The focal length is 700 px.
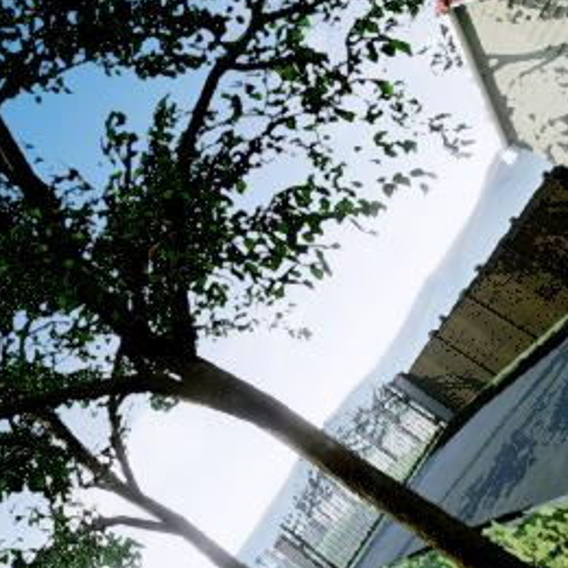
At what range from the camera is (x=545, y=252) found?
1771 cm

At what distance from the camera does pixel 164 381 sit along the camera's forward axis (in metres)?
6.32

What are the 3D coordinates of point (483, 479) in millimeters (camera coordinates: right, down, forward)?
(3883, 3976, 14740)

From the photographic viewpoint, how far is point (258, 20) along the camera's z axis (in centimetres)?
765

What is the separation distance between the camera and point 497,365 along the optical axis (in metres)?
22.5

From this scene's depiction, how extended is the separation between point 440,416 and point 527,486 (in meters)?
14.6

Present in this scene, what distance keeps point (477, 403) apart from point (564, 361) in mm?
7743

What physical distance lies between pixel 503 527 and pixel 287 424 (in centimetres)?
583

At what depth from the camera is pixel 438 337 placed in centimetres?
2319

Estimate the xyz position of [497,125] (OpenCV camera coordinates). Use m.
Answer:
(5.52, -4.23, 20.05)

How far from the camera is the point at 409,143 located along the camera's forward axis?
4.09 metres

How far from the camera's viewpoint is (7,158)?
6.74m

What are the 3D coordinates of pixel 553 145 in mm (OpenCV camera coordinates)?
(6845, -3591, 19709)

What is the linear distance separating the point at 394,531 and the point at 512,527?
34.1ft

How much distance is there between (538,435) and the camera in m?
13.2

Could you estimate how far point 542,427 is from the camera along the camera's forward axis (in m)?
13.3
